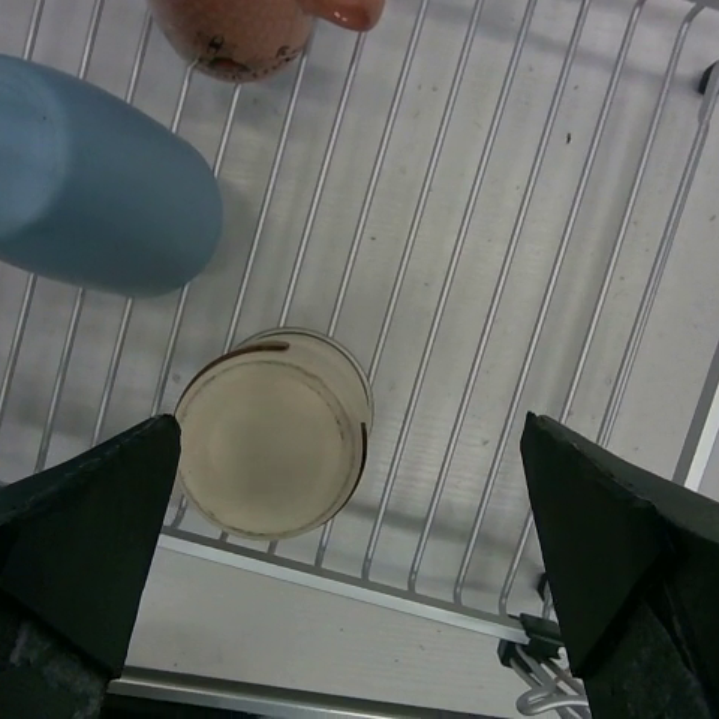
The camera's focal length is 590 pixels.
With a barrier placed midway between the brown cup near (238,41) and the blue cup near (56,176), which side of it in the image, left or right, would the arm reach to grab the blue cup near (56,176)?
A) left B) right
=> A)
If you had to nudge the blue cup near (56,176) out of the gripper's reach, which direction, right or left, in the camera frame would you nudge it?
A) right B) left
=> B)
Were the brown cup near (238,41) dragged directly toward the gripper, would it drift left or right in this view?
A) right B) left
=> A)
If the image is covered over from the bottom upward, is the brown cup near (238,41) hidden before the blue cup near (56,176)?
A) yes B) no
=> B)
